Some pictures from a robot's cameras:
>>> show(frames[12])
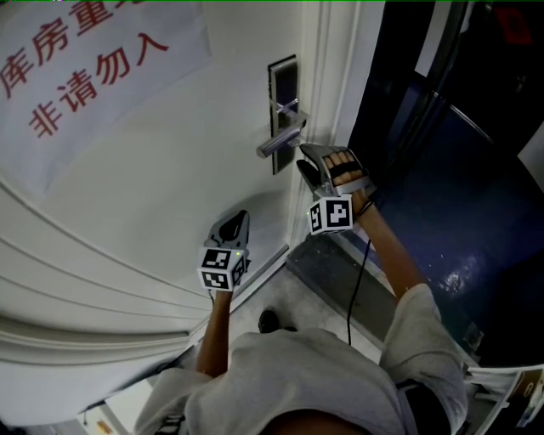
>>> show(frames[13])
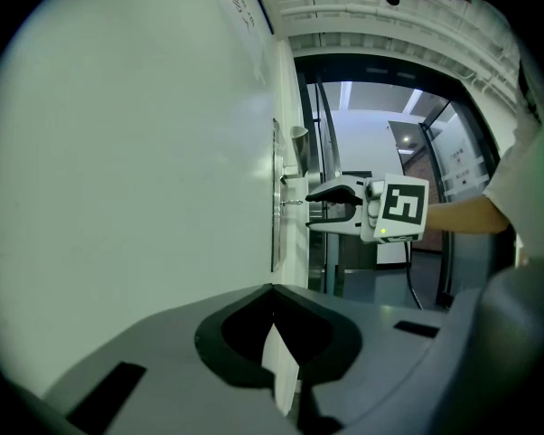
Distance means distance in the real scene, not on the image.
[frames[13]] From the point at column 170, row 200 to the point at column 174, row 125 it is 4.8 cm.
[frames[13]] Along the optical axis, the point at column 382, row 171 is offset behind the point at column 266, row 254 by 255.8 cm.
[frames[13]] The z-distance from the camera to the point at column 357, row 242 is 283.7 cm.
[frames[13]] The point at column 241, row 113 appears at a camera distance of 14.5 cm.
